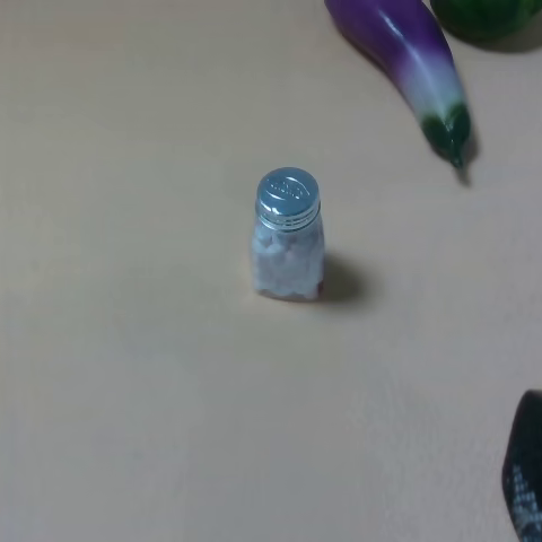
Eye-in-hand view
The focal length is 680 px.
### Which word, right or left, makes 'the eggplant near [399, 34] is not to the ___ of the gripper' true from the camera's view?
left

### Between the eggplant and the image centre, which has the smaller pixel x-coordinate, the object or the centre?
the centre

